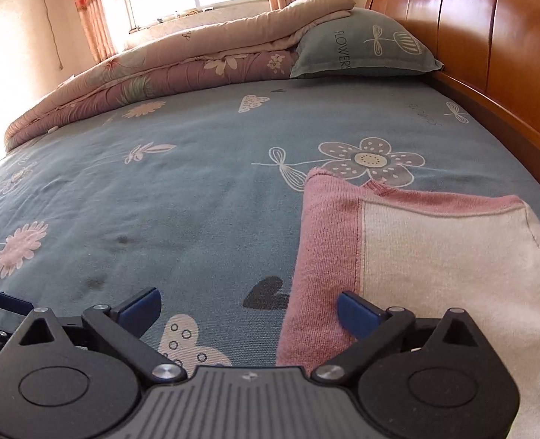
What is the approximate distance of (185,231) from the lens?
28.9 centimetres

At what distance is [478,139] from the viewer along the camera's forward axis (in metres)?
0.397

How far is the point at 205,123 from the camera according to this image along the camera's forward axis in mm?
547

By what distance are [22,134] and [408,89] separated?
172.8 centimetres

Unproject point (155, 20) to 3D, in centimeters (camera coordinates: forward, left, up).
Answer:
(199.2, 106.0, 194.7)

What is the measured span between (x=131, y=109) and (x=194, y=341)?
0.891 m

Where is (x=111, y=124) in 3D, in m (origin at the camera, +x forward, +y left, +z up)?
(0.709, 0.478, 0.294)

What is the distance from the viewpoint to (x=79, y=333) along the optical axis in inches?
2.80

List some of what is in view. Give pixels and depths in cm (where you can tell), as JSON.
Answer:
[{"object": "wooden headboard", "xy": [482, 45]}, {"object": "pillow", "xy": [363, 45], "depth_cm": 62.5}, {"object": "folded garment", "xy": [427, 269], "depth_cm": 15.4}, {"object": "rolled quilt", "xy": [185, 75], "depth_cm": 83.5}]

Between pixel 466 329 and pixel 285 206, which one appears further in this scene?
pixel 285 206

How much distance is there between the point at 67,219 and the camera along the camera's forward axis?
1.146 ft

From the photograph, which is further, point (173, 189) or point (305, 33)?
point (305, 33)

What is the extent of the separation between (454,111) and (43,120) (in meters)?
1.599

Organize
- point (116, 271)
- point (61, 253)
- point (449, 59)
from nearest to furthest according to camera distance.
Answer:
point (116, 271)
point (61, 253)
point (449, 59)

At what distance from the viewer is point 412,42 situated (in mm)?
609

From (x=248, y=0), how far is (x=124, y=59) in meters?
1.744

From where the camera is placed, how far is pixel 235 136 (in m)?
0.476

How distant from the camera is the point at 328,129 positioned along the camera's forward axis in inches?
18.06
